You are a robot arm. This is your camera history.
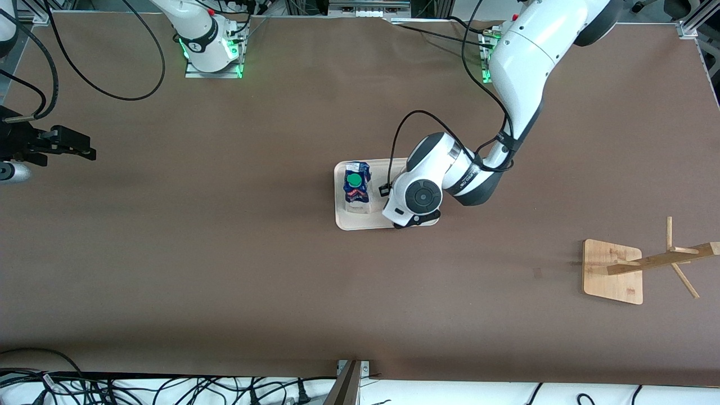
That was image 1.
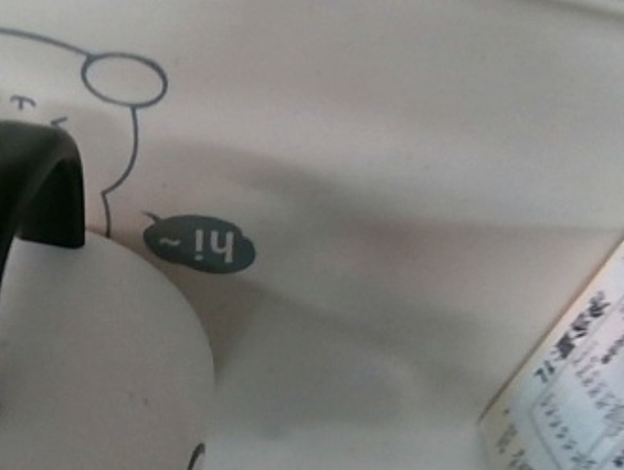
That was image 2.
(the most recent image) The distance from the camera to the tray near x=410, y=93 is 16 cm.
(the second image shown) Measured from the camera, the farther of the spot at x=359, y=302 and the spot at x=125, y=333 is the spot at x=359, y=302.
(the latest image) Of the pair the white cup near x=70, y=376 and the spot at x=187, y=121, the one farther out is the spot at x=187, y=121.
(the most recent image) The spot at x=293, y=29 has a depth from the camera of 16 cm.
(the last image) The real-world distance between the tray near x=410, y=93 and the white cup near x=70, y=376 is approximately 9 cm.
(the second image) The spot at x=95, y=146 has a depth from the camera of 17 cm.
